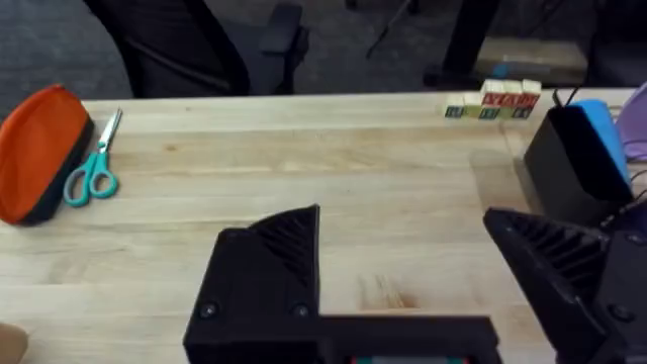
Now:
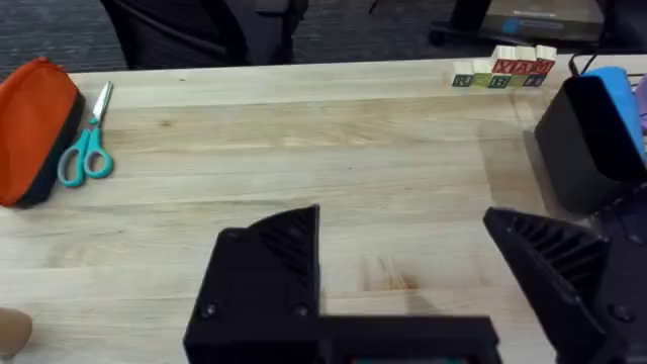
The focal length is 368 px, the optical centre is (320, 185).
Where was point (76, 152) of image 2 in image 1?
[83, 173]
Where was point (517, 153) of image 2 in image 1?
[508, 178]
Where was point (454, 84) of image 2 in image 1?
[446, 115]
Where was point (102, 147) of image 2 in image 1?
[108, 168]
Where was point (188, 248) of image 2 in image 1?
[188, 266]
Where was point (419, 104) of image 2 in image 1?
[413, 133]
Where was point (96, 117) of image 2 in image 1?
[104, 141]
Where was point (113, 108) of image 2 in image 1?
[121, 133]
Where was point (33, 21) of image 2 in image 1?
[46, 60]
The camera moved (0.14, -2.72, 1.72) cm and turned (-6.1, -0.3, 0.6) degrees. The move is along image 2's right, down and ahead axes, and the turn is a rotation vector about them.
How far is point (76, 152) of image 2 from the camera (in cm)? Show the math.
Match in image 1: (83, 173)
Lens distortion: small
Without the rotation = (83, 173) rotated by (6.1, 0.3, -0.6) degrees = (83, 136)
Parallax in y = 136 - 152 = -16 px
Pixels from centre = 136 - 185 = -49 px
Depth = (focal length * move down - pixels from centre * move ahead) / parallax = (368 * (-2.72) - (-49) * 1.72) / (-16) = (-1000.96 - (-84.28)) / (-16) = -916.68 / (-16) = 57.3 cm
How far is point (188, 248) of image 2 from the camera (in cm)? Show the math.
Match in image 1: (188, 266)
Lens distortion: small
Without the rotation = (188, 266) rotated by (6.1, 0.3, -0.6) degrees = (193, 227)
Parallax in y = 227 - 248 = -21 px
Pixels from centre = 227 - 185 = 42 px
Depth = (focal length * move down - pixels from centre * move ahead) / parallax = (368 * (-2.72) - 42 * 1.72) / (-21) = (-1000.96 - 72.24) / (-21) = -1073.2 / (-21) = 51.1 cm
